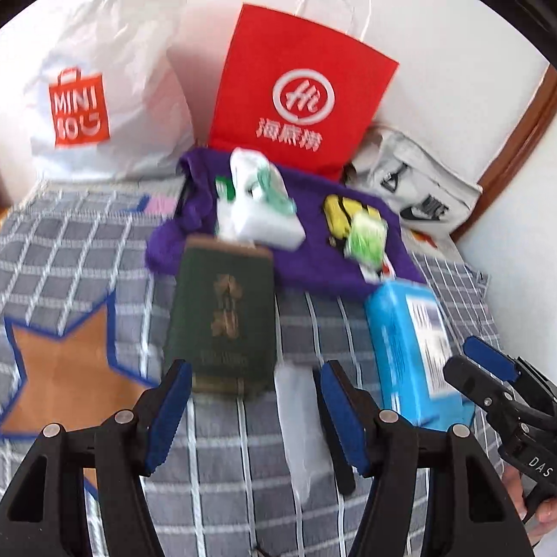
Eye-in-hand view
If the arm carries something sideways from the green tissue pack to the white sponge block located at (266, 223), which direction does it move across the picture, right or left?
Left

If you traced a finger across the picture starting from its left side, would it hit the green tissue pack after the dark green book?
Yes

